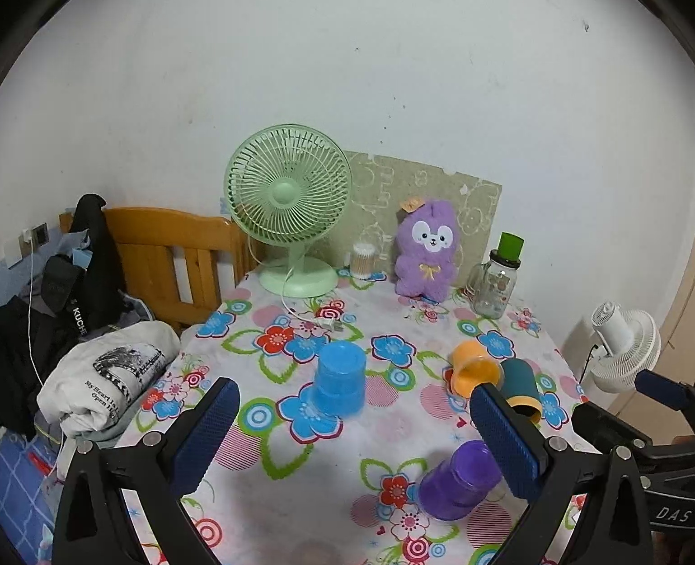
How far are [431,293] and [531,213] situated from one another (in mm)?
352

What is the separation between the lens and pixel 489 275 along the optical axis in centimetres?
53.3

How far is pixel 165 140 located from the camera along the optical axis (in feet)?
1.88

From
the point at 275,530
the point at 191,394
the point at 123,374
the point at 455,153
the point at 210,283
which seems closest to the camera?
the point at 275,530

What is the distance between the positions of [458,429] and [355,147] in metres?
0.57

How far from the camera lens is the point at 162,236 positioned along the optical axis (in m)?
0.66

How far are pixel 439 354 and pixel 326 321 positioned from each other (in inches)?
7.98

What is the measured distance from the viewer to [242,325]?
0.45 meters

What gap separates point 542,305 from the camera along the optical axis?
68.7 centimetres

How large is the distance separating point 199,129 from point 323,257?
484 millimetres

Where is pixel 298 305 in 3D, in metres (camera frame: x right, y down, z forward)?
(-0.093, 0.044, 0.522)

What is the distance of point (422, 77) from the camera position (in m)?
0.48

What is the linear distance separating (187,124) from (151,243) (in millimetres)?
363

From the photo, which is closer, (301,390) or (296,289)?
(301,390)

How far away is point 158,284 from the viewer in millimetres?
744

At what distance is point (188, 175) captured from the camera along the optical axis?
0.62 meters

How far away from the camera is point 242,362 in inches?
14.57

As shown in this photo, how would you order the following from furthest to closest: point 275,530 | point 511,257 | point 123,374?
1. point 511,257
2. point 123,374
3. point 275,530

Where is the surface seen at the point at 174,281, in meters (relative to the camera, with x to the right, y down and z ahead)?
(-0.541, -0.010, 0.750)

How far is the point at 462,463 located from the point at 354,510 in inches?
4.58

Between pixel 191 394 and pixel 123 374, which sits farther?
pixel 123 374

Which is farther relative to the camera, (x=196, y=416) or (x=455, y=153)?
(x=455, y=153)

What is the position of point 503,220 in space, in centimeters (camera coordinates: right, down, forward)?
(38.6, -16.1, 60.4)
